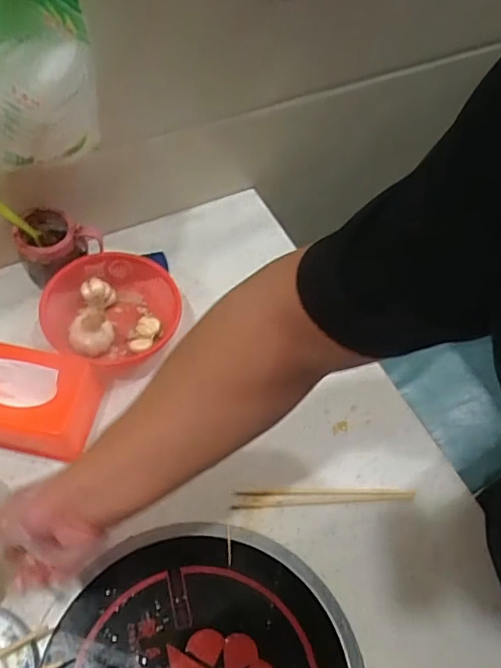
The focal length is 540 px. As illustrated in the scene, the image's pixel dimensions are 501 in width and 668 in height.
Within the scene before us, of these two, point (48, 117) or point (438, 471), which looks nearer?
point (48, 117)

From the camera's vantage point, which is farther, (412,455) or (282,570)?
(412,455)

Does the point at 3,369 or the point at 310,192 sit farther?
the point at 310,192

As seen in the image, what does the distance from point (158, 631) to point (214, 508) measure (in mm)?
147

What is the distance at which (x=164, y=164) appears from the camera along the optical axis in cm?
85.9

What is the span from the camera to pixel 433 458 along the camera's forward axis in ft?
2.285

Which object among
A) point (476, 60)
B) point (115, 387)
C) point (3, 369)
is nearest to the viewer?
point (3, 369)

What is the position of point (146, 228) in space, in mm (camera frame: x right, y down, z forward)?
(-166, -165, 885)

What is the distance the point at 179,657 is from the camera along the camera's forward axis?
54.3cm

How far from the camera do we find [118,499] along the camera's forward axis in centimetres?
43.3

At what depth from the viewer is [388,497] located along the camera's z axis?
66.1 centimetres

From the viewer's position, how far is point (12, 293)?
31.15 inches

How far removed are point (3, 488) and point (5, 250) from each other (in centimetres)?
33.5

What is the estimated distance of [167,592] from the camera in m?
0.575

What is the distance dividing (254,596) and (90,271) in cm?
48.9

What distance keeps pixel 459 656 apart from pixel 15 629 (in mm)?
474

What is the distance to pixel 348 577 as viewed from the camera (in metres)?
0.599

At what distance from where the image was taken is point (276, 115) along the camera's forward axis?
2.779ft

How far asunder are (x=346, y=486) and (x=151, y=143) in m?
0.544

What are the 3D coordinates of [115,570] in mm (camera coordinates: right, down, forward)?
(-154, 270, 591)

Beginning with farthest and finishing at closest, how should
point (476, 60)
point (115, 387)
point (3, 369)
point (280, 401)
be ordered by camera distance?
point (476, 60), point (115, 387), point (3, 369), point (280, 401)

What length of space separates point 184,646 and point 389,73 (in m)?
0.861

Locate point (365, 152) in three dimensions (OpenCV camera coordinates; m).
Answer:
(0.218, -0.339, 1.079)
